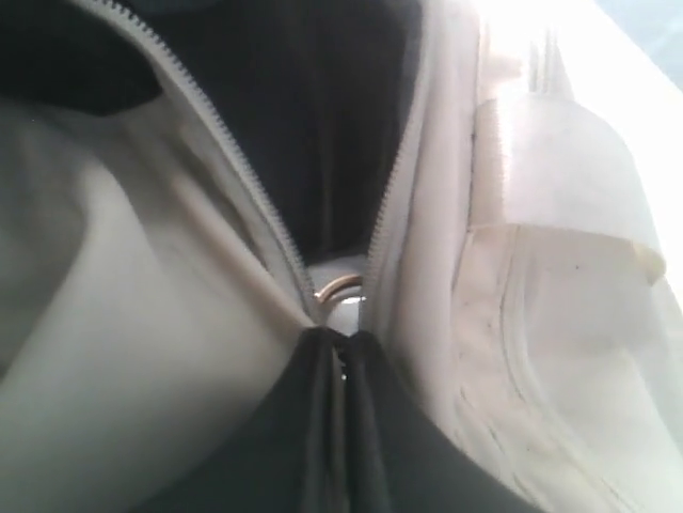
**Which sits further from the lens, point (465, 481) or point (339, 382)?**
point (339, 382)

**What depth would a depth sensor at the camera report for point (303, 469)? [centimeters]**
6.7 cm

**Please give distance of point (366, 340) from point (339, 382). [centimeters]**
1.0 cm

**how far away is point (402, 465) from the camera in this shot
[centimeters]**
7.0 cm

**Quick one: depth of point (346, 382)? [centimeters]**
10.4 cm

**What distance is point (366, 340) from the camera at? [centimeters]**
11.2 cm

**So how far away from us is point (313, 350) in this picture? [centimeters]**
10.5 cm

